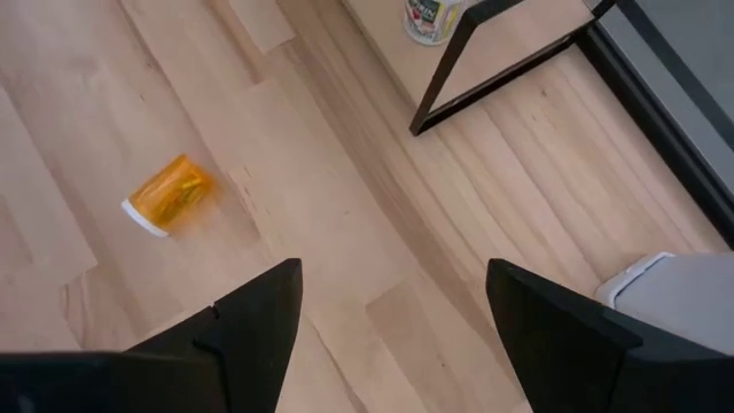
### When packing items in order from the camera's right side to its left side, would the gripper be packed after the white cap at (129, 208)?
no

### Which answer, left or right, is the mistaken side of the gripper where the small orange bottle at (174, 189) sits in the camera view?
right

### Would the white cap at (129, 208) be in the half of this photo touching the neighbouring image if the neighbour went on the left?
yes

### Which way should I slide the crop box to centre the small orange bottle at (174, 189), left or right?
left

